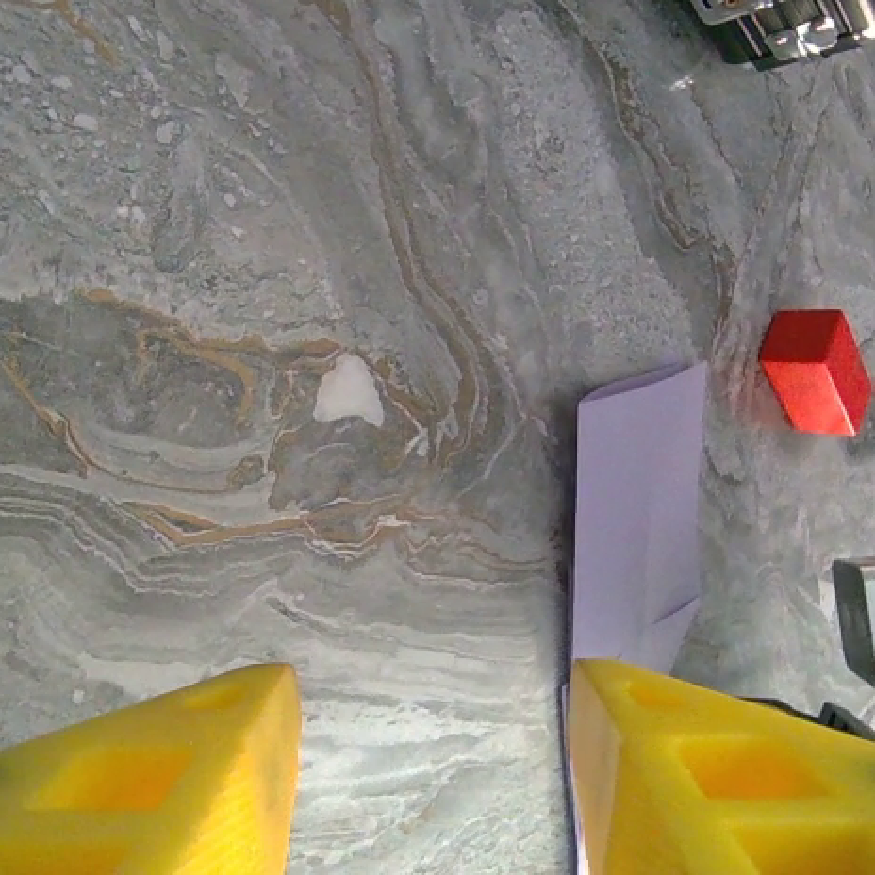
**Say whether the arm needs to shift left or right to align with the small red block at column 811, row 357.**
For the small red block at column 811, row 357, it's right.

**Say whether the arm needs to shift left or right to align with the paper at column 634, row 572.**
For the paper at column 634, row 572, it's right.

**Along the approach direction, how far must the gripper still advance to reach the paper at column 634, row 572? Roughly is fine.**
0.16 m more.

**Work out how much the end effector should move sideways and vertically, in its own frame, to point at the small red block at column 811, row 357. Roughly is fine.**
Shift 0.17 m to the right and 0.04 m down.

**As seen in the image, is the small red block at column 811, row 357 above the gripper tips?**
Yes.

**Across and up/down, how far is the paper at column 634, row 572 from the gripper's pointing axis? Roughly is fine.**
The in-plane displacement from the gripper axis to the paper at column 634, row 572 amounts to 0.08 m to the right and 0.10 m down.

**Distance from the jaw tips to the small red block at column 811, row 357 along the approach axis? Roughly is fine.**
0.24 m from the fingertips.

